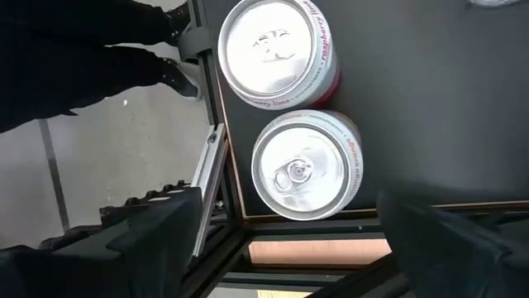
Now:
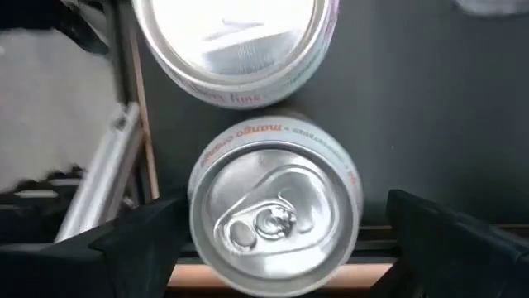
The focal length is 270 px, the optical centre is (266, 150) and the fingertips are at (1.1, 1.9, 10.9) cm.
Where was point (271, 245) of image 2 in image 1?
[300, 187]
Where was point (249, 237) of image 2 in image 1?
[286, 183]
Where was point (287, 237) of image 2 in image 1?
[310, 181]
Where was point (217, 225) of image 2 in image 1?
[267, 176]
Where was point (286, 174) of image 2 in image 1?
[305, 142]
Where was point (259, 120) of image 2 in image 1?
[290, 113]
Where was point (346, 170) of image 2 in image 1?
[345, 137]
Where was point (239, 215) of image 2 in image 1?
[279, 169]
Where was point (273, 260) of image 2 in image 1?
[303, 197]
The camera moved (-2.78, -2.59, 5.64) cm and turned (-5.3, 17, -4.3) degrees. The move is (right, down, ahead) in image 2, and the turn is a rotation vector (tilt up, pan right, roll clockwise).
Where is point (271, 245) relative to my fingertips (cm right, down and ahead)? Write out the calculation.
Same point in image 1: (300, 187)
Lens distortion: small
Corrected for the turn = (300, 187) rotated by (5.3, -17, 4.3) degrees = (217, 161)
Disparity in y = 161 - 245 = -84 px
Pixels from centre = 161 - 150 = 11 px
Depth = (focal length * move down - pixels from centre * move ahead) / disparity = (270 * (-2.59) - 11 * 5.64) / (-84) = (-699.3 - 62.04) / (-84) = -761.34 / (-84) = 9.1 cm
Right of the camera = (x - centre x) * depth / focal length = (271 - 266) * 9.1 / 270 = 0.2 cm
Down from the camera = (y - centre y) * depth / focal length = (245 - 150) * 9.1 / 270 = 3.2 cm
From the fingertips = (right, down, depth) - fingertips = (0.2, 3.2, 9.1) - (1.1, 1.9, 10.9) = (-0.9, 1.3, -1.8) cm
Would closing now pinch that exact spot? yes
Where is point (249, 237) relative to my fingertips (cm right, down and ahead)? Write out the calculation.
Same point in image 1: (286, 183)
Lens distortion: small
Corrected for the turn = (286, 183) rotated by (5.3, -17, 4.3) degrees = (203, 157)
Disparity in y = 157 - 237 = -80 px
Pixels from centre = 157 - 150 = 7 px
Depth = (focal length * move down - pixels from centre * move ahead) / disparity = (270 * (-2.59) - 7 * 5.64) / (-80) = (-699.3 - 39.48) / (-80) = -738.78 / (-80) = 9.2 cm
Right of the camera = (x - centre x) * depth / focal length = (249 - 266) * 9.2 / 270 = -0.6 cm
Down from the camera = (y - centre y) * depth / focal length = (237 - 150) * 9.2 / 270 = 3.0 cm
From the fingertips = (right, down, depth) - fingertips = (-0.6, 3.0, 9.2) - (1.1, 1.9, 10.9) = (-1.7, 1.1, -1.7) cm
Would closing now pinch that exact spot? yes
